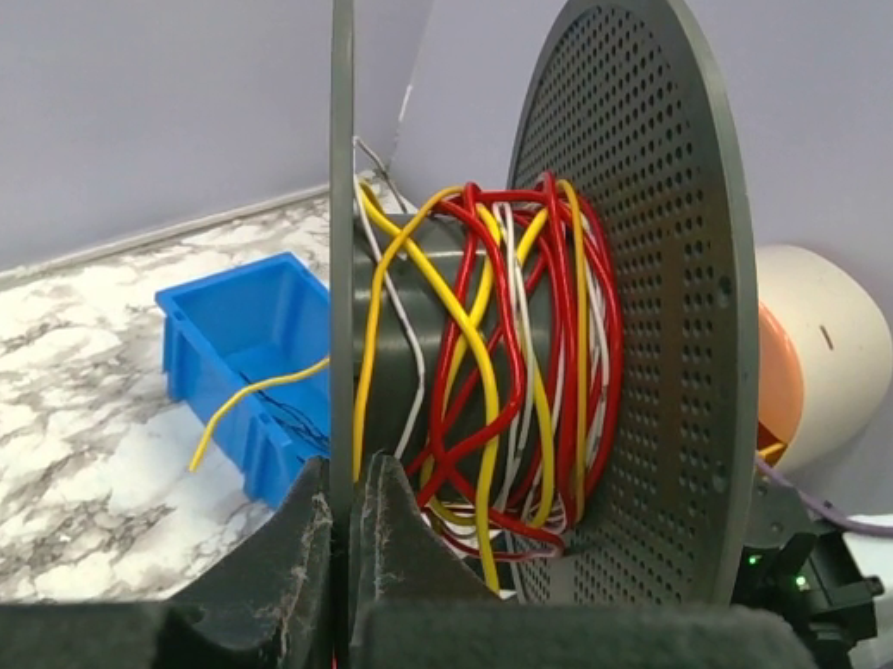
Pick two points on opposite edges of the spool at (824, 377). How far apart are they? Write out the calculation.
Real size ≈ 19.2 cm
Opposite edges: (823, 258), (826, 455)
Apparent size = √((826 - 823)² + (455 - 258)²) = 197 px
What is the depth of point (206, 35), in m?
0.787
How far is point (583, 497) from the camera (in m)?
0.164
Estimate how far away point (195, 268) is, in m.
0.880
